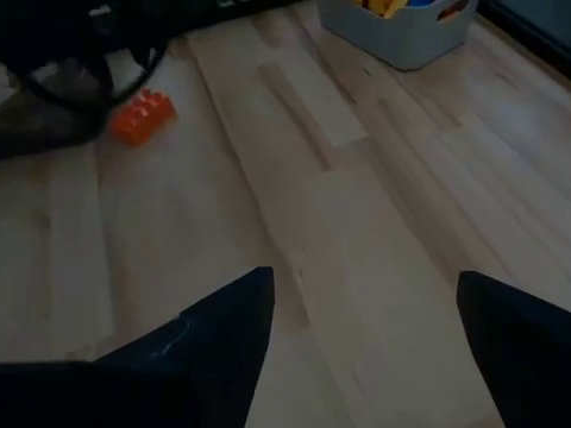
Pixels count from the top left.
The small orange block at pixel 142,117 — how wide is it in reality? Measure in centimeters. 4.0 cm
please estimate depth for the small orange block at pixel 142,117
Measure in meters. 0.415 m
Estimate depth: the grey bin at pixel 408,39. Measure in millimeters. 433 mm
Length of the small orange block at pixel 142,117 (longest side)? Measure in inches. 2.8 in
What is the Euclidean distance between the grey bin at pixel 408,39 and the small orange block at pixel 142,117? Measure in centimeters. 30.6 cm
